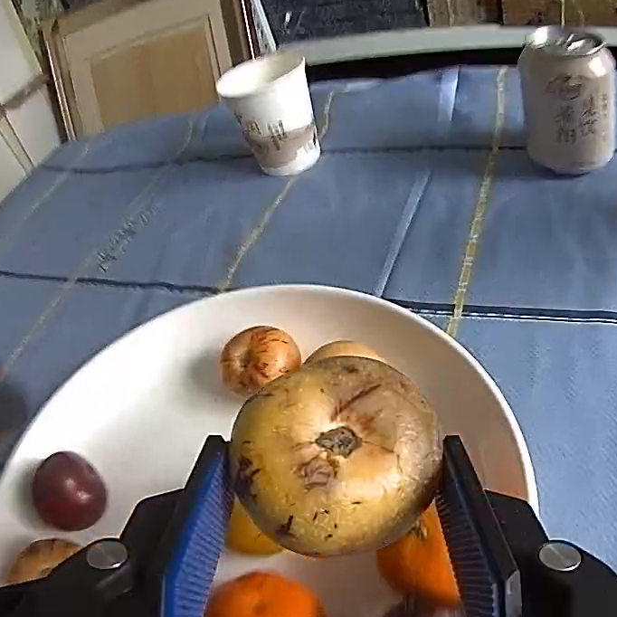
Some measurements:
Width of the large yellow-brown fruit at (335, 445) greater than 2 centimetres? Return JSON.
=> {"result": true}
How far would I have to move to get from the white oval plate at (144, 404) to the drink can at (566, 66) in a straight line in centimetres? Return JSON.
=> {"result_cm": 31.8}
